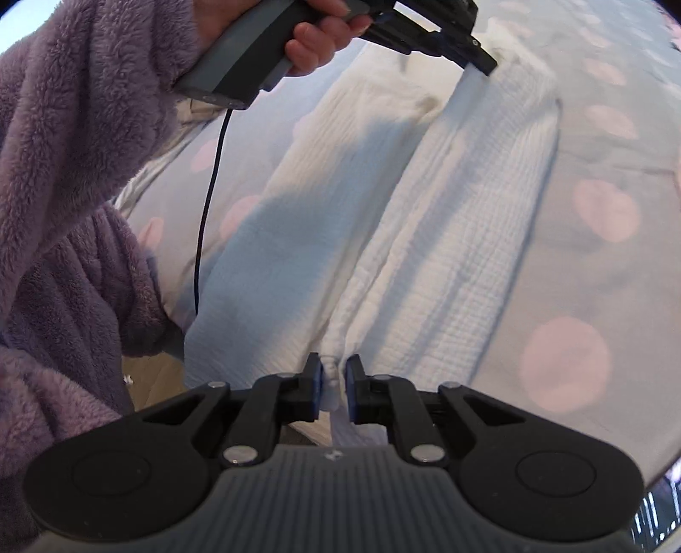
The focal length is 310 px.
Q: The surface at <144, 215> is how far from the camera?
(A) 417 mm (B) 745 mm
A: A
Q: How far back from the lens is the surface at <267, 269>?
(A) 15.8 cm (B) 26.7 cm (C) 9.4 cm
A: B
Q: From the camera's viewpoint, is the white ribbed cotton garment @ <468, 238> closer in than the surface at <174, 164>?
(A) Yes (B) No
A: A
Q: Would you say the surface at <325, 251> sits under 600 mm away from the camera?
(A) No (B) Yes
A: B
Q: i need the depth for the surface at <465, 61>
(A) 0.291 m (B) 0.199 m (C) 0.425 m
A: B
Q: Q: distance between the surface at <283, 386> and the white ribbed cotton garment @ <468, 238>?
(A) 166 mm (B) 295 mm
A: A
